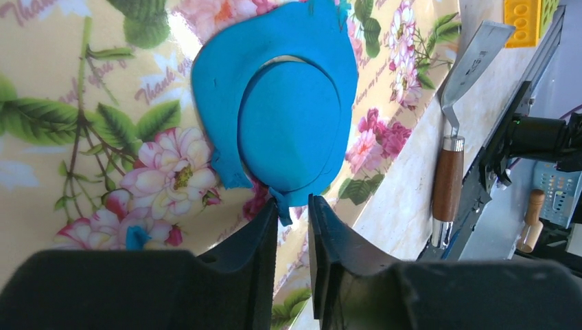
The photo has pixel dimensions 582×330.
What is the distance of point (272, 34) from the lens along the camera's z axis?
0.125 m

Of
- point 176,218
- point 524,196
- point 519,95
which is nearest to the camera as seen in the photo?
point 176,218

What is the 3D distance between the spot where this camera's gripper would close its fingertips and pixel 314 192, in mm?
24

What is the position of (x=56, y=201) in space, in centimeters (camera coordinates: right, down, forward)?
(-7.3, 1.1, 9.0)

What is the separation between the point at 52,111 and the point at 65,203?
28 millimetres

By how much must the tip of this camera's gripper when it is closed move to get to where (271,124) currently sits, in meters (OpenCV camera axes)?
(-0.011, -0.038, -0.016)

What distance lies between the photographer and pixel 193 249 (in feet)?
0.415

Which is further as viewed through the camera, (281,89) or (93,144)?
(281,89)

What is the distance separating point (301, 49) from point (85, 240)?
0.114 metres

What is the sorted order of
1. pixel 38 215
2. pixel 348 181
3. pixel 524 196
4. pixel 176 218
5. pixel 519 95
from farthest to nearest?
pixel 524 196, pixel 519 95, pixel 348 181, pixel 176 218, pixel 38 215

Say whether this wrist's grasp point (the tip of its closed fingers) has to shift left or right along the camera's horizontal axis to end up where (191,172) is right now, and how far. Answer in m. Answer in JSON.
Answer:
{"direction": "left", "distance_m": 0.041}

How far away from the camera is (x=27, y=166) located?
8.4cm

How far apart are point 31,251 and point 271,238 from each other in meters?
0.078

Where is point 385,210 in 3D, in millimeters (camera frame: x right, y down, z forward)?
(76, 39, 251)

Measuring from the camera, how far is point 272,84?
129mm

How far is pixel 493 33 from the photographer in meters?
0.241

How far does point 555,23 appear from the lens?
1.772ft

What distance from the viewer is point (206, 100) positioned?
0.112m

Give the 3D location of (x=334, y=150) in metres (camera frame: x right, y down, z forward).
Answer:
(0.023, -0.009, 0.173)

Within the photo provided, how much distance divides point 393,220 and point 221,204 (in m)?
0.184

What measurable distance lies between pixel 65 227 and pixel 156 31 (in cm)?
7.0

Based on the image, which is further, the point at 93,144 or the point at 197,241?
the point at 197,241

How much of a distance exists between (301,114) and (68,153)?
0.093m

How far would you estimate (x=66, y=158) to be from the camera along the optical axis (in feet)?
0.293

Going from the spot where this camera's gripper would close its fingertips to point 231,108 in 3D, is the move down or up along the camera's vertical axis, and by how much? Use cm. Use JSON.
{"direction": "up", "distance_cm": 4.2}

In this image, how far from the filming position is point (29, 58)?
7.9cm

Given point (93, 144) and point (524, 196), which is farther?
point (524, 196)
